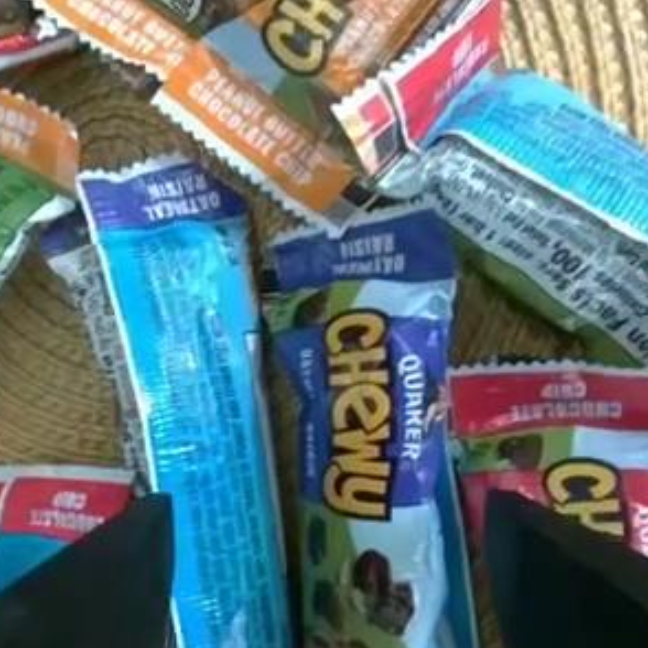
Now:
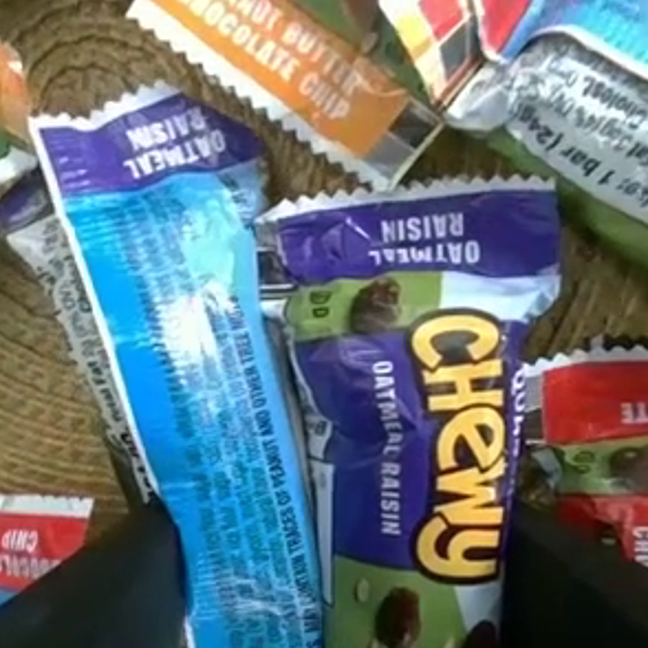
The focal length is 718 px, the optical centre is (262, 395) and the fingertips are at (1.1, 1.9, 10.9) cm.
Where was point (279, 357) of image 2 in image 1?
[252, 356]
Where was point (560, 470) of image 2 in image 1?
[465, 454]
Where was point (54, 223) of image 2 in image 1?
[89, 249]
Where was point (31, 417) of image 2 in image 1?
[48, 409]
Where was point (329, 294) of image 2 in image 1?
[289, 300]
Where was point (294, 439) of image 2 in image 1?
[257, 421]
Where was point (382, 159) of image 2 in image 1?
[334, 215]
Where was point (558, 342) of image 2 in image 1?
[468, 359]
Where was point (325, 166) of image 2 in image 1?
[292, 219]
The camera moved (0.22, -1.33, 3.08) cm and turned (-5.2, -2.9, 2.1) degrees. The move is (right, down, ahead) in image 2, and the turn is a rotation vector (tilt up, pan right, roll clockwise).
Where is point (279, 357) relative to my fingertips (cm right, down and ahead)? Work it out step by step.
In image 1: (252, 356)
Lens distortion: small
Without the rotation = (252, 356) rotated by (5.2, 2.9, -2.1) degrees = (286, 290)
Parallax in y = 290 - 357 = -67 px
Pixels from centre = 290 - 395 = -105 px
Depth = (focal length * move down - pixels from centre * move ahead) / parallax = (718 * (-1.33) - (-105) * 3.08) / (-67) = (-954.94 - (-323.4)) / (-67) = -631.54 / (-67) = 9.4 cm
Right of the camera = (x - centre x) * depth / focal length = (279 - 262) * 9.4 / 718 = 0.2 cm
Down from the camera = (y - centre y) * depth / focal length = (357 - 395) * 9.4 / 718 = -0.5 cm
From the fingertips = (right, down, depth) - fingertips = (0.2, -0.5, 9.4) - (1.1, 1.9, 10.9) = (-0.9, -2.4, -1.5) cm
Between the fingers? no
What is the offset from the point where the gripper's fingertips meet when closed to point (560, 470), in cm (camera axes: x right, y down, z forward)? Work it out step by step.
In image 1: (465, 454)
Lens distortion: small
Without the rotation = (465, 454) rotated by (5.2, 2.9, -2.1) degrees = (505, 381)
Parallax in y = 381 - 470 = -89 px
Pixels from centre = 381 - 395 = -14 px
Depth = (focal length * move down - pixels from centre * move ahead) / parallax = (718 * (-1.33) - (-14) * 3.08) / (-89) = (-954.94 - (-43.12)) / (-89) = -911.82 / (-89) = 10.2 cm
Right of the camera = (x - centre x) * depth / focal length = (560 - 262) * 10.2 / 718 = 4.2 cm
Down from the camera = (y - centre y) * depth / focal length = (470 - 395) * 10.2 / 718 = 1.1 cm
From the fingertips = (right, down, depth) - fingertips = (4.2, 1.1, 10.2) - (1.1, 1.9, 10.9) = (3.1, -0.8, -0.7) cm
Between the fingers? maybe
